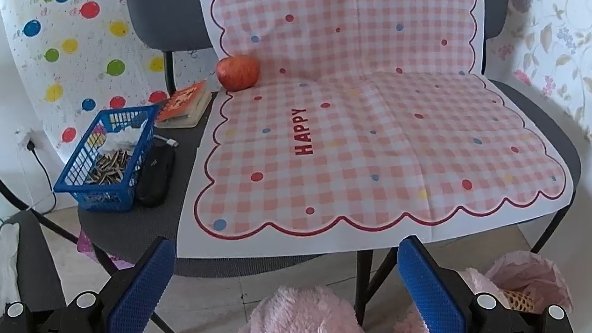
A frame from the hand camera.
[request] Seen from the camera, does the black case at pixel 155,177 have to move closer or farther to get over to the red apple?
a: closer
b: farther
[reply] b
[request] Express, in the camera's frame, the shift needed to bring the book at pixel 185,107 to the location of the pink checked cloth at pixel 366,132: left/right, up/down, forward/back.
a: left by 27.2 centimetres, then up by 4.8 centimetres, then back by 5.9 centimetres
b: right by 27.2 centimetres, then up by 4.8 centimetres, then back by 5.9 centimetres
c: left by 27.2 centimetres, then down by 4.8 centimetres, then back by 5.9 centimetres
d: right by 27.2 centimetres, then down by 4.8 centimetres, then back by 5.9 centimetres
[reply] d
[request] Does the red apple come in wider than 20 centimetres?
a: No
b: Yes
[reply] a
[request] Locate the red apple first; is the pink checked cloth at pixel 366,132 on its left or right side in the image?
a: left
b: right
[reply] b
